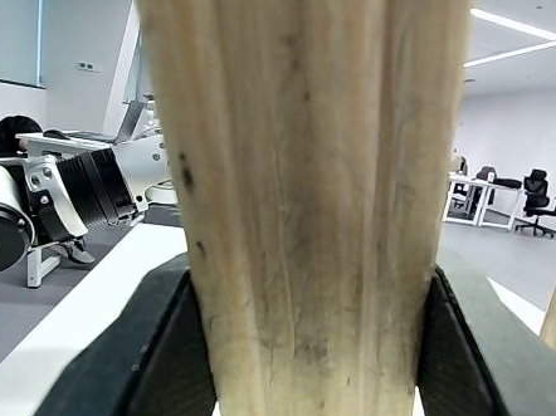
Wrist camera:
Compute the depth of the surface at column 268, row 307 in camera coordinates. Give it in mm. 69 mm
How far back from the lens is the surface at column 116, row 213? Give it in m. 0.327 m
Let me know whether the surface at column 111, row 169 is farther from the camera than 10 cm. Yes
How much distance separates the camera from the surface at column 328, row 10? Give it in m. 0.057 m
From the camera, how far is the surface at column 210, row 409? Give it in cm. 7.7 cm
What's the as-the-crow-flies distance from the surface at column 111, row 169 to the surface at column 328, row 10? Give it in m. 0.300 m
